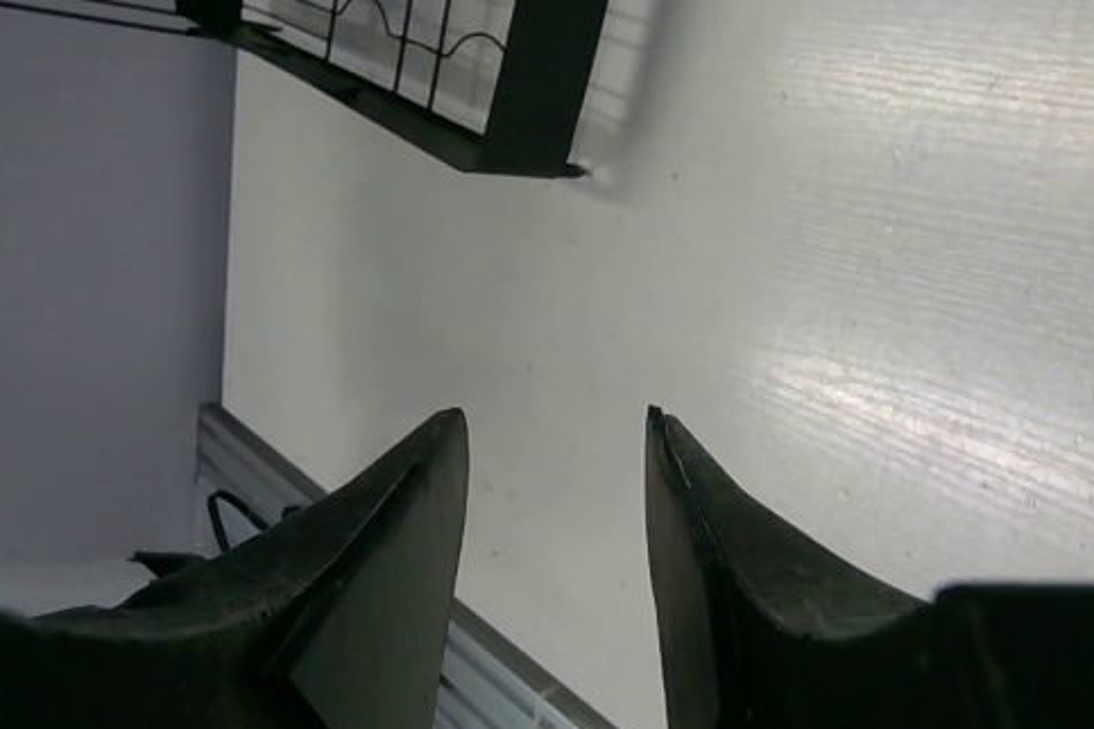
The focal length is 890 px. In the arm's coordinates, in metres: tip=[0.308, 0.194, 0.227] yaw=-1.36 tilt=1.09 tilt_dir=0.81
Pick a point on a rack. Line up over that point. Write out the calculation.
Rack: pixel (442, 10)
Spot straight below the gripper: (1050, 354)
Offset right in the image ~ -0.310 m
Offset up in the image ~ 0.171 m
Image right, in the arm's axes = (cos(yaw), sin(yaw)) = (cos(-1.36), sin(-1.36)) = (0.209, -0.978)
Image up, in the arm's axes = (-sin(yaw), cos(yaw)) = (0.978, 0.209)
Move = offset right * image right + offset up * image up = -0.310 * (0.209, -0.978) + 0.171 * (0.978, 0.209) = (0.102, 0.339) m
Target = tip + move = (0.308, 0.194) + (0.102, 0.339) = (0.410, 0.533) m
Length of the move = sqrt(0.102**2 + 0.339**2) = 0.354 m
Lined up already (within 0.02 m)? 0.354 >= 0.02, so no
